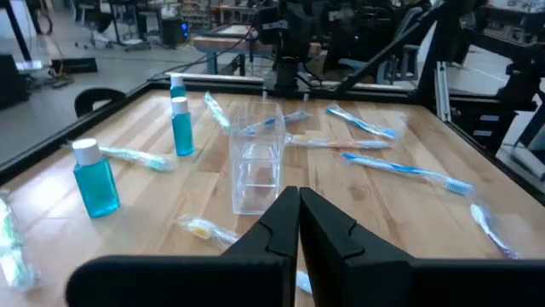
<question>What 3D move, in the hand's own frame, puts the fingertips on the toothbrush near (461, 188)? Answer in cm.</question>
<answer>Right: 24.9 cm, then down: 11.7 cm, then forward: 24.7 cm</answer>
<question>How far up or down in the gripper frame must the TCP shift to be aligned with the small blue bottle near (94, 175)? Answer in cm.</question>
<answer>Down: 6.7 cm</answer>
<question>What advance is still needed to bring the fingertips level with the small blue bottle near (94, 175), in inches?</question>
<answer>Roughly 7.0 in</answer>
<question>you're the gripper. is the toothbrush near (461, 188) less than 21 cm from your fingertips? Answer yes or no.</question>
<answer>No</answer>
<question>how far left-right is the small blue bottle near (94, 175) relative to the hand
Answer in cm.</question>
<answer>Left: 20.8 cm</answer>
